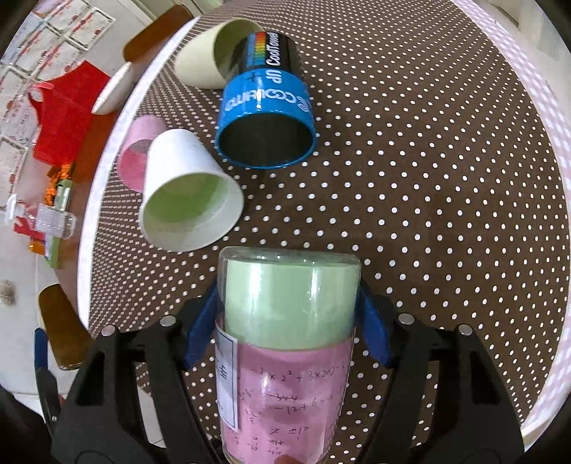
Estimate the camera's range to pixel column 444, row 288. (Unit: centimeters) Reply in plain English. Approximately 10.4 cm.
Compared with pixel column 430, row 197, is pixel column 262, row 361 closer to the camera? yes
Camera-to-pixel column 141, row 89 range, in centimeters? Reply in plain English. 33.9 cm from the camera.
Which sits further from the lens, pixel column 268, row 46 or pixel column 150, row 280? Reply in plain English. Pixel column 150, row 280, I'd say.
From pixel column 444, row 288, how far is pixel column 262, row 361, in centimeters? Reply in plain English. roughly 11.1 cm
